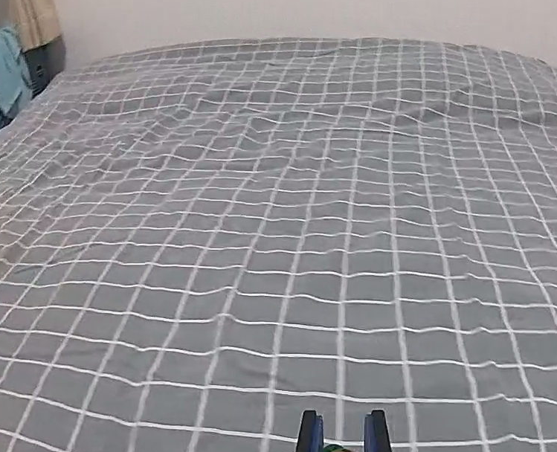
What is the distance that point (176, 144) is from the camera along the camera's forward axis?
0.777 meters

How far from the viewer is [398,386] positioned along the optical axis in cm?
31.0

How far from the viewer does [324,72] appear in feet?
3.188

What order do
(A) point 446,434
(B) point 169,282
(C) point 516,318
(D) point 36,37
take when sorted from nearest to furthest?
(A) point 446,434 → (C) point 516,318 → (B) point 169,282 → (D) point 36,37

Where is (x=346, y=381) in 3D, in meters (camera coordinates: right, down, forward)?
(0.048, 0.112, 0.316)

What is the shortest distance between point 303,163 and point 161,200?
21.1cm

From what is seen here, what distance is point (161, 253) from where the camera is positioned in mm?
482

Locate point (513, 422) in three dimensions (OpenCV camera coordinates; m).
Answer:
(0.165, 0.135, 0.271)

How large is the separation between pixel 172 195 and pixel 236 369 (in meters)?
0.340

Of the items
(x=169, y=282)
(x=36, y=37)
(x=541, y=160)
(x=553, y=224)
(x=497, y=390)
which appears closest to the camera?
(x=497, y=390)

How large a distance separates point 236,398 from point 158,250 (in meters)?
0.224

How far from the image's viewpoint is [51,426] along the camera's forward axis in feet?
0.978

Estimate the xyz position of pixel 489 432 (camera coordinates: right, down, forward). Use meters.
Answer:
(0.144, 0.139, 0.267)

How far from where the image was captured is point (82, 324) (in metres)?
0.392

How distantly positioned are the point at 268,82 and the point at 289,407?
78.8 cm

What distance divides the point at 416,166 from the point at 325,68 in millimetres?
446

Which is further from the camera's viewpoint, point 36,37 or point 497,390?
point 36,37

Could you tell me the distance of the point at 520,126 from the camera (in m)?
0.779

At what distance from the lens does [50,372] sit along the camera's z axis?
1.125 feet

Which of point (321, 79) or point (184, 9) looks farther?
point (184, 9)

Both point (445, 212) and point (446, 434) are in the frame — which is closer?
point (446, 434)

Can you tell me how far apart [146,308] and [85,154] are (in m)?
0.510

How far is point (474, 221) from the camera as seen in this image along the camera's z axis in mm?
513
